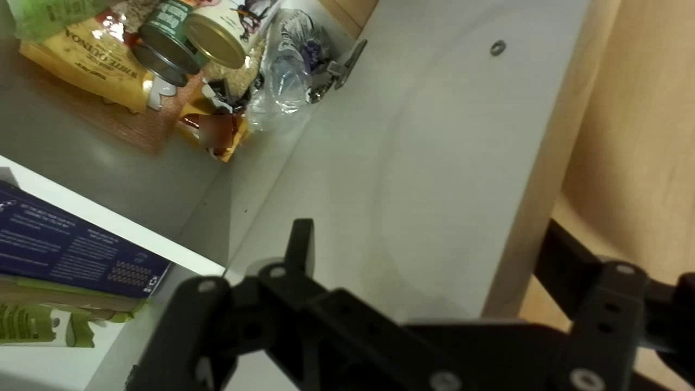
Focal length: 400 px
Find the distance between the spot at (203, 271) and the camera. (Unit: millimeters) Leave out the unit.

365

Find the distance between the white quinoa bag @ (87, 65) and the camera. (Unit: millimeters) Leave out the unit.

484

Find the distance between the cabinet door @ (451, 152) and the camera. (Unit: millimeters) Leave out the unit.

186

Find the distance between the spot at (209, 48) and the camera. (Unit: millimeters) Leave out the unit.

430

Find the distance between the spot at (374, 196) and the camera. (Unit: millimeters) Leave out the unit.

224

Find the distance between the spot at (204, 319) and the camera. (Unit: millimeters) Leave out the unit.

94

